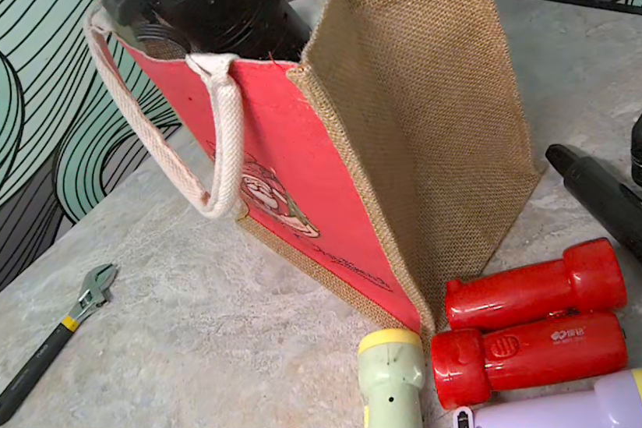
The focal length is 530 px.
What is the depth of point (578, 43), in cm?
55.9
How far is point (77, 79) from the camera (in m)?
0.616
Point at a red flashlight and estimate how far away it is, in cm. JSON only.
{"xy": [552, 351], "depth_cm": 33.6}
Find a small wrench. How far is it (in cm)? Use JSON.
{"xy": [94, 286], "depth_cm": 53.0}
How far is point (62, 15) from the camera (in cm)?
58.7
